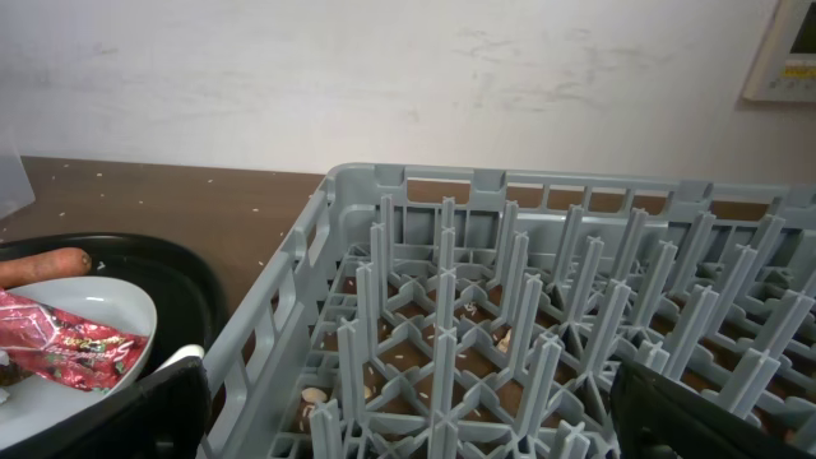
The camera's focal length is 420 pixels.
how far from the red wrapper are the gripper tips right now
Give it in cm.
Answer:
32.3cm
